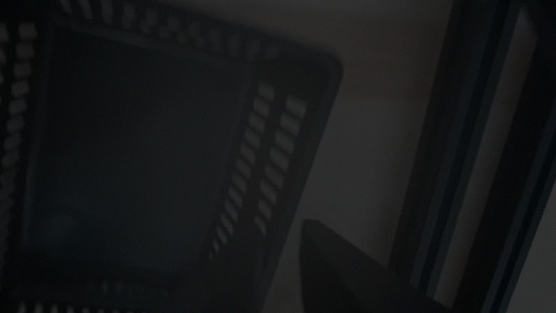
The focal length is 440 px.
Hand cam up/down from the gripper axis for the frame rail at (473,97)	up
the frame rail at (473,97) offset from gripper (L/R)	0.103 m to the right
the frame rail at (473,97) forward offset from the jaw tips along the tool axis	0.112 m
